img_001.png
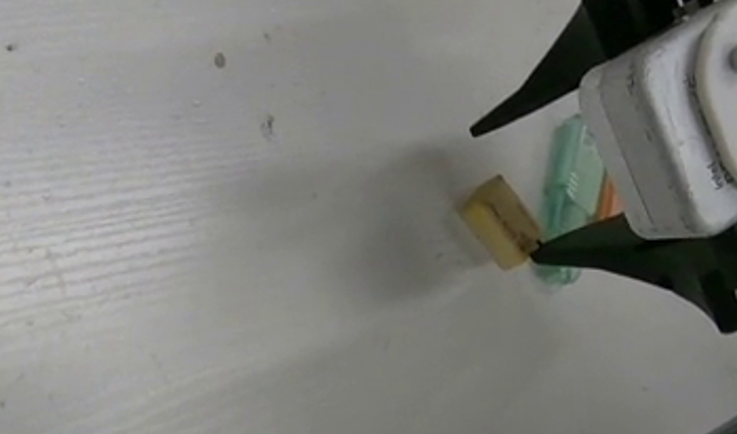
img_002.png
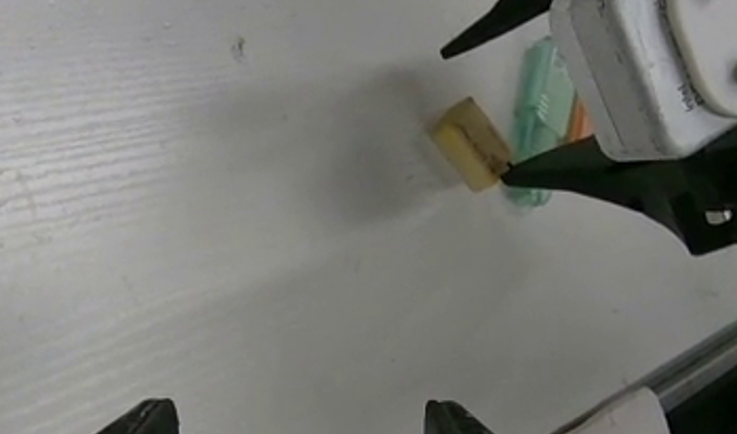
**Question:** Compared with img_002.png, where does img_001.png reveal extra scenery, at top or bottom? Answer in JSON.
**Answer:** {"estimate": "top"}

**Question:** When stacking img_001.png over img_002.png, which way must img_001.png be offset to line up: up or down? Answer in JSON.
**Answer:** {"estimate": "up"}

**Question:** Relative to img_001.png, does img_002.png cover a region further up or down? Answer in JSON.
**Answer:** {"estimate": "down"}

